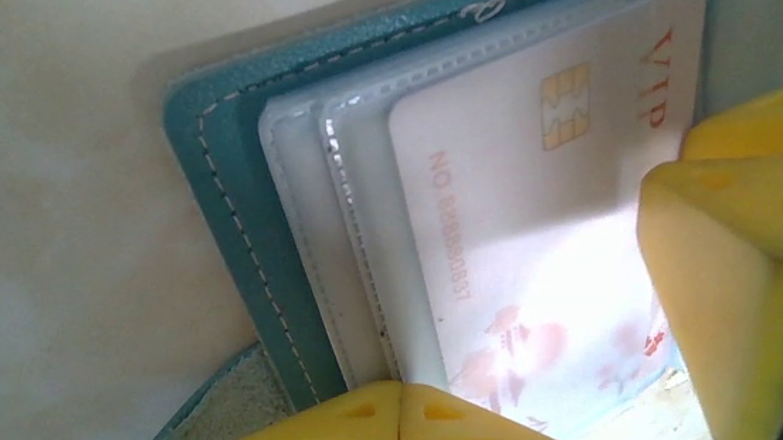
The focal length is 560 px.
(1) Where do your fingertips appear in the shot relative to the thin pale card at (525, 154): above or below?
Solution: below
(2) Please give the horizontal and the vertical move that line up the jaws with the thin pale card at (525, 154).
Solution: 1.9 centimeters right, then 4.3 centimeters up
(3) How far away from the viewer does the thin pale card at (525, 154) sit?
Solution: 8.3 centimeters
